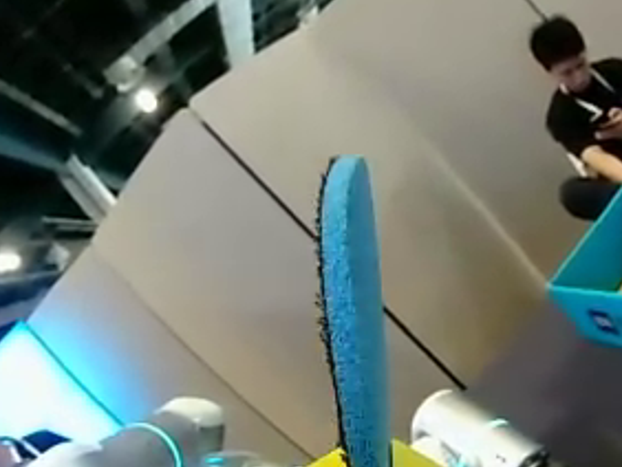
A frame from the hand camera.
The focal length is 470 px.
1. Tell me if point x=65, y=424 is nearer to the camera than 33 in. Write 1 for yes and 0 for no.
0
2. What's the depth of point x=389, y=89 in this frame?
Roughly 1882 mm.
